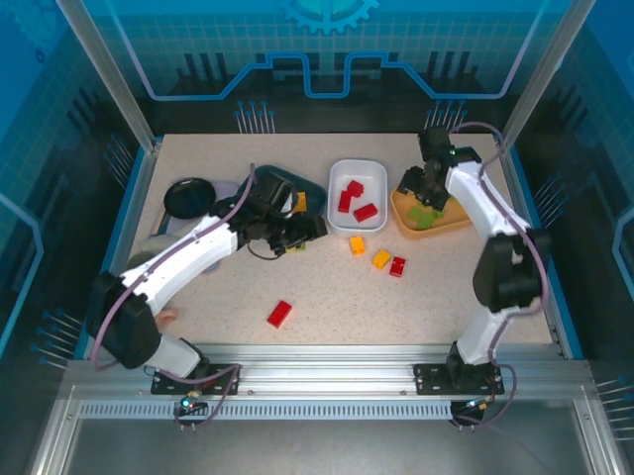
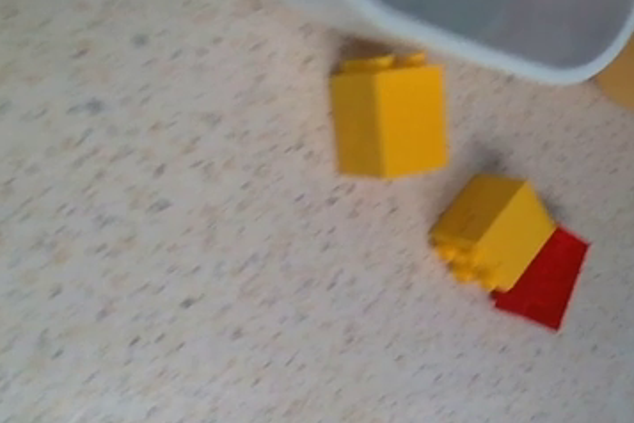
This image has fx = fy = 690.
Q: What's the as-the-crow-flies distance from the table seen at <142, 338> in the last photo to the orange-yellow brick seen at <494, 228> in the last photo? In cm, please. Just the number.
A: 14.8
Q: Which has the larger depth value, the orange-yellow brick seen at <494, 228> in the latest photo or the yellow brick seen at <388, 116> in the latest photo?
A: orange-yellow brick
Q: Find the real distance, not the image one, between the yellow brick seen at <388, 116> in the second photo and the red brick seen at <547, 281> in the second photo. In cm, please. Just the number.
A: 13.0
